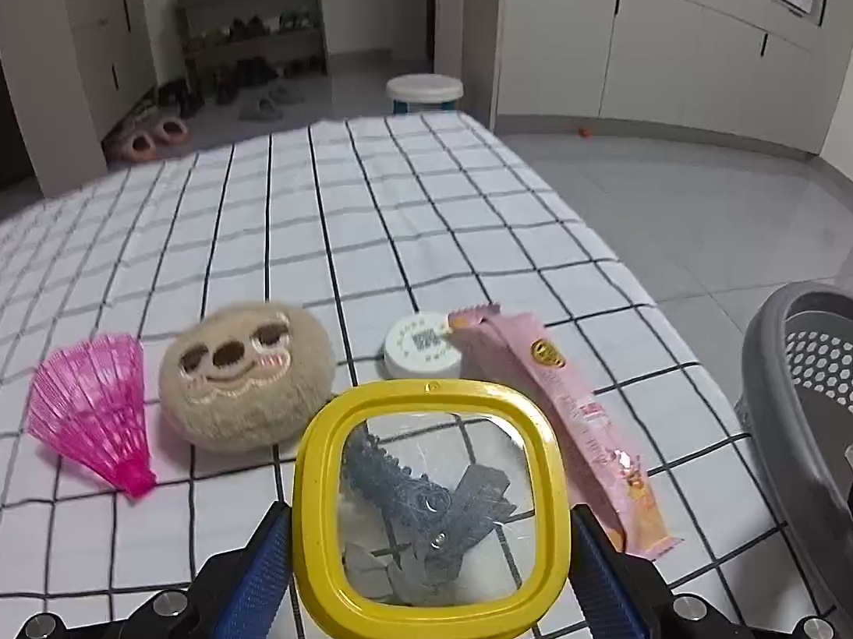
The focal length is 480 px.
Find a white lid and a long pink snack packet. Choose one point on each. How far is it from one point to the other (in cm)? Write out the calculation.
White lid: at (415, 350), depth ≈ 21.1 cm
Long pink snack packet: at (506, 350), depth ≈ 19.0 cm
Difference across the image ≈ 3.7 cm
Depth difference = 21.1 - 19.0 = 2.1 cm
Straight-line distance = √(difference across the image² + depth difference²) = √(3.7² + 2.1²) = 4.3 cm
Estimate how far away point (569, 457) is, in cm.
16.6
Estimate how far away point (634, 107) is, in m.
1.473
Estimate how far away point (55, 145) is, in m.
1.277
